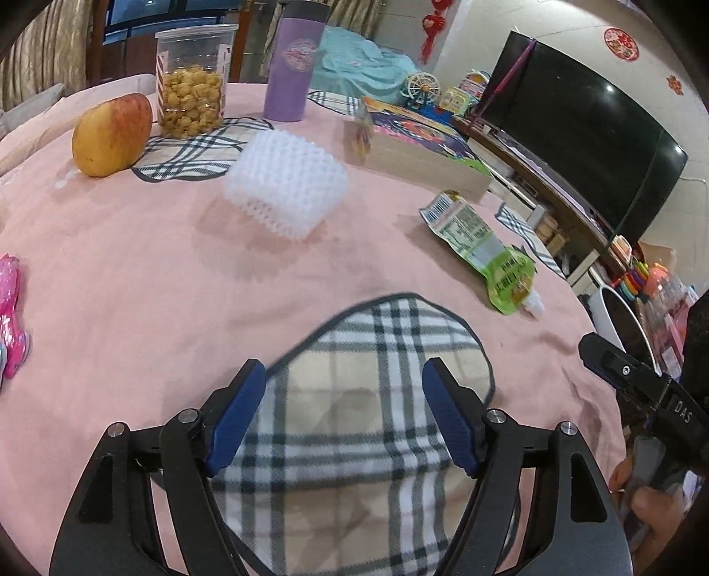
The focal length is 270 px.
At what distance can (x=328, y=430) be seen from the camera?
11.4cm

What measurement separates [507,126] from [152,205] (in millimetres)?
1726

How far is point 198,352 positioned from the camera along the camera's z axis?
0.119 metres

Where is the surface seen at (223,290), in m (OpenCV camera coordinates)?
(-0.066, -0.001, 0.145)

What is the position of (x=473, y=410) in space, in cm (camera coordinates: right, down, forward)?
(4.3, 3.9, 7.6)

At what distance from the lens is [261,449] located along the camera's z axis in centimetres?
10.0

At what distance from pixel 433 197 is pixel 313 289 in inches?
8.10

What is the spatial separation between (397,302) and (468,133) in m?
1.577

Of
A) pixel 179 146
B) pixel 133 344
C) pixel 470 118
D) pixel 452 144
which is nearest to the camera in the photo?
pixel 133 344

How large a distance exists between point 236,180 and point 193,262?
57mm

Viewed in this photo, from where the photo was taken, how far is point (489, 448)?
61 mm

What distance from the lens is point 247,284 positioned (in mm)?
151

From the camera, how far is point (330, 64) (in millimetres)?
1372

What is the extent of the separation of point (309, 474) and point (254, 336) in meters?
0.073

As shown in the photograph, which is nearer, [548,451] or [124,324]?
[548,451]

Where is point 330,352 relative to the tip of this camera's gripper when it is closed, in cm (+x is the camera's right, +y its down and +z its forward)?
(-0.5, -0.3, 1.0)

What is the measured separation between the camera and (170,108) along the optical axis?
22.0cm

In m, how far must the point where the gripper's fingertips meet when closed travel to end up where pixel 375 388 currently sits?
0.023

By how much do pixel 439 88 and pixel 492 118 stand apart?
520 mm

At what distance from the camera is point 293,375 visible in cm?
12.7

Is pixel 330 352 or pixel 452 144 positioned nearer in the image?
pixel 330 352

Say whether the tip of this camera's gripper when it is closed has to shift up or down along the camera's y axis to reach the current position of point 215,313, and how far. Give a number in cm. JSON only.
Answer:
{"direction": "up", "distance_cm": 2.3}

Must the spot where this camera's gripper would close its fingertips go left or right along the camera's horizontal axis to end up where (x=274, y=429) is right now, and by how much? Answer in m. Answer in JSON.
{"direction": "left", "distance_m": 0.029}

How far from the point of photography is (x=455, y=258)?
226 mm

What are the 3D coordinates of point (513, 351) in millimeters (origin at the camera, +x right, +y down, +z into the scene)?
(132, 46, 176)

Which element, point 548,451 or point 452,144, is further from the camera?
point 452,144

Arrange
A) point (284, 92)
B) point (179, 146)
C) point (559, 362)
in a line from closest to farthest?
point (559, 362)
point (179, 146)
point (284, 92)
